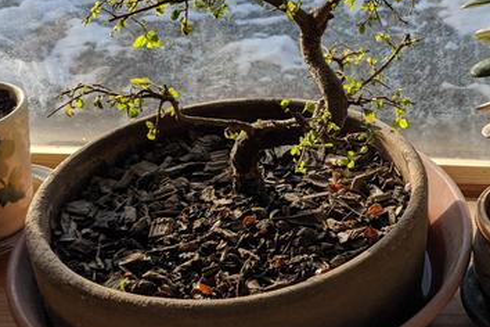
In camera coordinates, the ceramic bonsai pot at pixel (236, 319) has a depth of 691 mm.
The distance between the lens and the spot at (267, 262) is 773 mm.
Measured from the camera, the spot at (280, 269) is 765 mm away.
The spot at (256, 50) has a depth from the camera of 1025 mm.
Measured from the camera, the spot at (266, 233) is 797 mm away.
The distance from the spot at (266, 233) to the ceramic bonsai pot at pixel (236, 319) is 114 mm.
